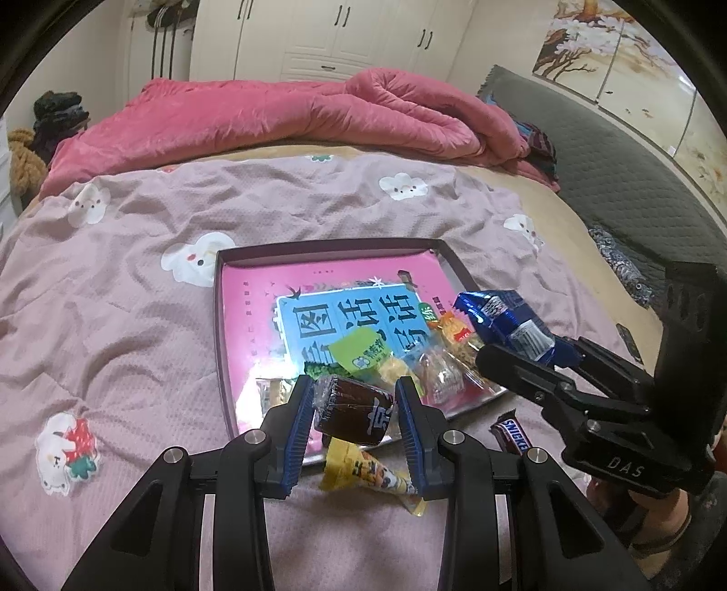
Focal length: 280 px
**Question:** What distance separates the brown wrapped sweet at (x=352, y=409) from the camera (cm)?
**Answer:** Approx. 10.3 centimeters.

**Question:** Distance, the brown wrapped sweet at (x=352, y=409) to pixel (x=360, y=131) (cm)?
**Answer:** Approx. 71.9 centimeters.

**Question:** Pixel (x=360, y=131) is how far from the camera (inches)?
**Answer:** Approx. 24.3 inches.

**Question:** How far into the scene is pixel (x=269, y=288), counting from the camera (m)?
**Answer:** Approx. 0.296 meters.

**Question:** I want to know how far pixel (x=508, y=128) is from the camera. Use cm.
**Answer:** Approx. 82.7 centimeters.

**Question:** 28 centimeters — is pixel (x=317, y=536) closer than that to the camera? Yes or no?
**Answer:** Yes.

